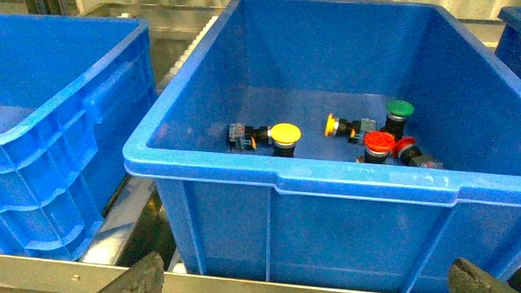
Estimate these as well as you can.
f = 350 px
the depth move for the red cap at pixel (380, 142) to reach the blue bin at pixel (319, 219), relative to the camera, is closer
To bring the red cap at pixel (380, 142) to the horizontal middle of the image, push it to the left.
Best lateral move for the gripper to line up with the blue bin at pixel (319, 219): right.
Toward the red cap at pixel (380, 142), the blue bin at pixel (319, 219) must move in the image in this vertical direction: up.
